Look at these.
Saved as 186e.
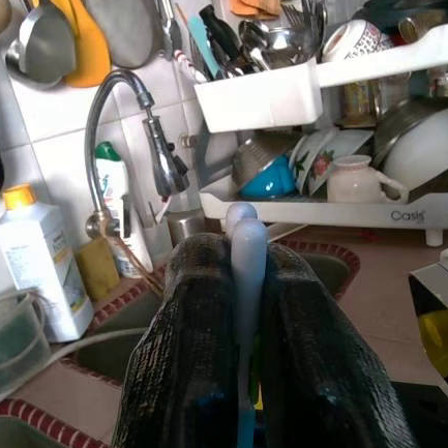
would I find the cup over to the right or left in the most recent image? right
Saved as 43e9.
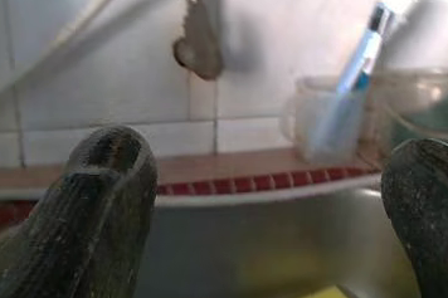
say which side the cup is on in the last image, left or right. right
